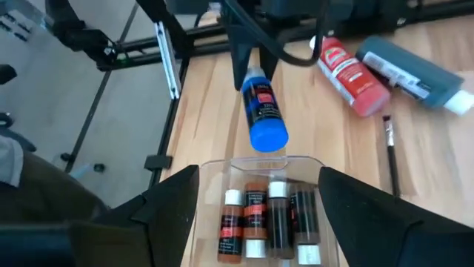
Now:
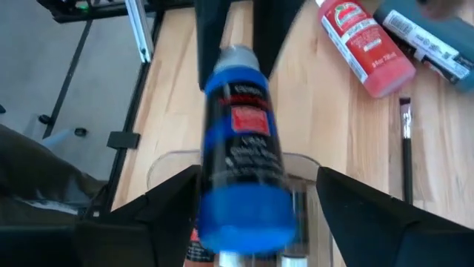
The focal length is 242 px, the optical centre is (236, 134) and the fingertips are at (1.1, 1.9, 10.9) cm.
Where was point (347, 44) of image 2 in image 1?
[337, 77]
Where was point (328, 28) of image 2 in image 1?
[321, 66]
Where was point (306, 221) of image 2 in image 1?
[316, 215]
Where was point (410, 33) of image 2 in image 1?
[383, 67]
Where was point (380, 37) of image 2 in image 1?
[361, 71]
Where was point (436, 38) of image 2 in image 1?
[402, 70]
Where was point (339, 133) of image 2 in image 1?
[337, 145]
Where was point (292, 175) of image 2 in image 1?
[297, 180]
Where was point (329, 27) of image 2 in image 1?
[322, 66]
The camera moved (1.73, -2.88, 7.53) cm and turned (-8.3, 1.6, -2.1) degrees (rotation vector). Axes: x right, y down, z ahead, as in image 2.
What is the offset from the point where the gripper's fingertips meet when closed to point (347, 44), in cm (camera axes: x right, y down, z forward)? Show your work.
Same point in image 1: (337, 77)
Lens distortion: small, but the shift is too small to rely on once the turn is undone
Depth by eye ≈ 28.1 cm
Right of the camera ≈ 13.0 cm
Down from the camera ≈ -10.6 cm
Offset = (right, down, depth) - fingertips = (13.0, -10.6, 28.1) - (1.1, 1.9, 10.9) = (11.9, -12.5, 17.2) cm
Between the fingers? no
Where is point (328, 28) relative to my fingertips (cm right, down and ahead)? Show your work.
Same point in image 1: (321, 66)
Lens distortion: small
Without the rotation = (321, 66) rotated by (8.3, -1.6, 2.1) degrees = (321, 30)
Disparity in x = 321 - 328 = -7 px, too small to triangulate
Depth by eye ≈ 30.3 cm
Right of the camera ≈ 11.6 cm
Down from the camera ≈ -13.4 cm
Offset = (right, down, depth) - fingertips = (11.6, -13.4, 30.3) - (1.1, 1.9, 10.9) = (10.5, -15.3, 19.4) cm
Between the fingers? no
